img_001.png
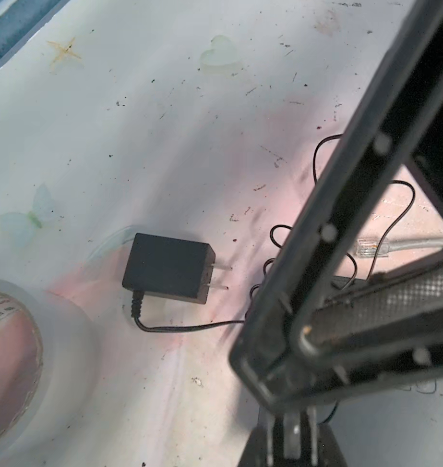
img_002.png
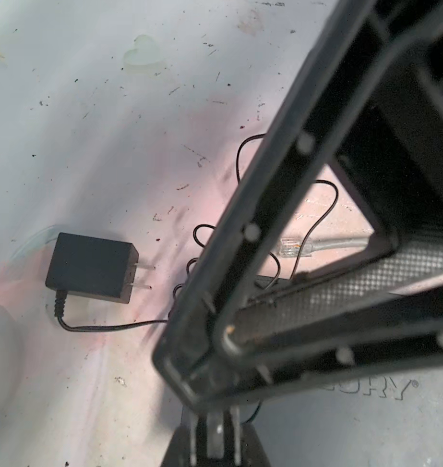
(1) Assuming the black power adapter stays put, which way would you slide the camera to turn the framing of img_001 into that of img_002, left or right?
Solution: Right.
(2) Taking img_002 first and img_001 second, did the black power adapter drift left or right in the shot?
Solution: Right.
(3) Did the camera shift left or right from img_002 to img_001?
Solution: Left.
